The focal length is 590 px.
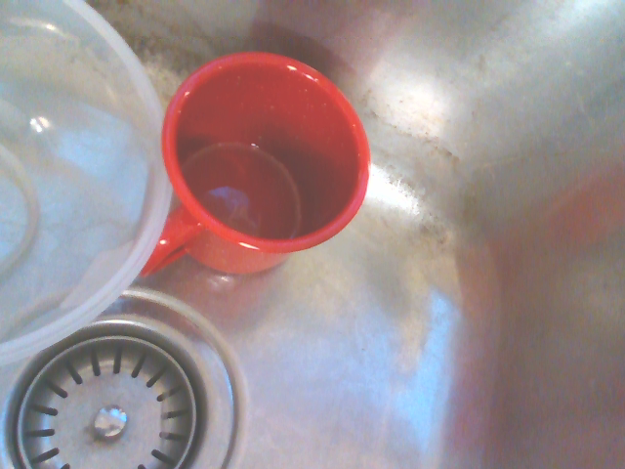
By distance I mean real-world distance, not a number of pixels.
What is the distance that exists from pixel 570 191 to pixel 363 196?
10.0cm

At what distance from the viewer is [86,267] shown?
24.5cm

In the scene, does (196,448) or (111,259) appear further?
(196,448)

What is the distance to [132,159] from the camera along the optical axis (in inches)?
9.82

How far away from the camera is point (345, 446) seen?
282 millimetres

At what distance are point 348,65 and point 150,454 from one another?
201 millimetres

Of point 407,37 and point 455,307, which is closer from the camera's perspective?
point 407,37

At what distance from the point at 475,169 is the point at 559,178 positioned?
0.041 meters

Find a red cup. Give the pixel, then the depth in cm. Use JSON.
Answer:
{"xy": [264, 162], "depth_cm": 30.6}

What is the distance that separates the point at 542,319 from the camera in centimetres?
28.2

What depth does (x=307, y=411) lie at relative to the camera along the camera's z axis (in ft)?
0.927

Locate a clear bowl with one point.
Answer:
[60,186]

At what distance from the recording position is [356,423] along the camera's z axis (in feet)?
0.944

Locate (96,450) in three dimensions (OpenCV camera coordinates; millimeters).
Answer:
(-95, 97, 261)

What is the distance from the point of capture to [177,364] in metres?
0.276

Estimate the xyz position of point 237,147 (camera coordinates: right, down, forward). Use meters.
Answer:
(-0.038, -0.042, 0.303)

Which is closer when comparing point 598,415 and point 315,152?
point 598,415

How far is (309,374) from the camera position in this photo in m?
0.290

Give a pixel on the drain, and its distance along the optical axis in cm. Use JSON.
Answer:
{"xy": [106, 414], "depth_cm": 26.7}

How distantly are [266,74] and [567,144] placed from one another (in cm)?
13.7
